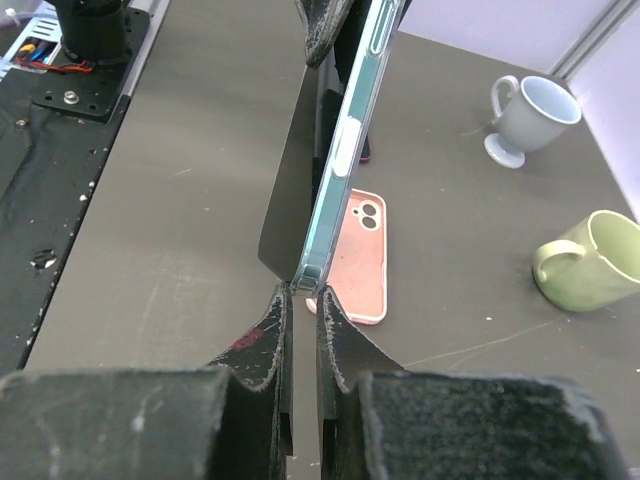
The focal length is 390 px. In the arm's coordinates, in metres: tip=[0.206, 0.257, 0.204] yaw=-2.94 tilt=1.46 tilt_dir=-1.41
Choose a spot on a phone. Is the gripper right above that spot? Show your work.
Phone: pixel (358, 267)
Spot straight below the gripper: (310, 296)
Error right in the picture ≈ 0.104 m
Error up in the picture ≈ 0.130 m
Picture right, in the arm's axes = (cos(yaw), sin(yaw)) = (cos(-2.94), sin(-2.94)) = (-0.980, -0.200)
Picture up, in the arm's axes = (-sin(yaw), cos(yaw)) = (0.200, -0.980)
Move = error right · picture right + error up · picture up = 0.104 · (-0.980, -0.200) + 0.130 · (0.200, -0.980) = (-0.076, -0.148) m
Goal = tip + move = (0.206, 0.257) + (-0.076, -0.148) = (0.130, 0.109) m
Distance to move = √((-0.076)² + (-0.148)²) = 0.166 m
Lined up (within 0.02 m)? 0.166 ≥ 0.02, so no
